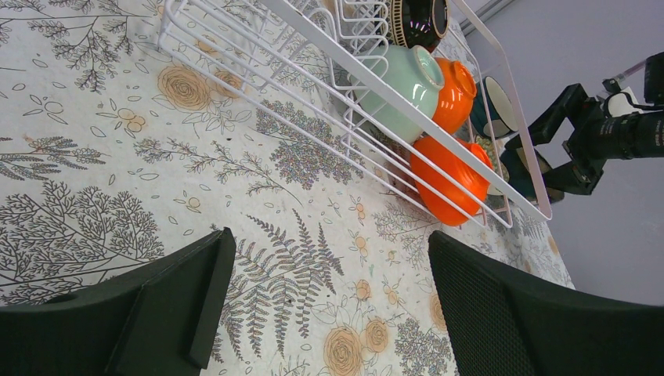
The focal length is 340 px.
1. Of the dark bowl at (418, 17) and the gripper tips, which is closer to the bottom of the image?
The gripper tips are nearer the bottom of the image than the dark bowl at (418, 17).
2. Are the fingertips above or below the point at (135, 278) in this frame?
The fingertips appear above the point at (135, 278) in the frame.
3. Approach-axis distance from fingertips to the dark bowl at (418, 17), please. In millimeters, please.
About 320 millimetres along the axis.
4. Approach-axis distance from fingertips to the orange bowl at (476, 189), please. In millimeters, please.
About 157 millimetres along the axis.
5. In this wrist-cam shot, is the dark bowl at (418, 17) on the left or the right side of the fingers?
From what I can see, right.
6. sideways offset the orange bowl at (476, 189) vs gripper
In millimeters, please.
About 159 millimetres to the right, I think.
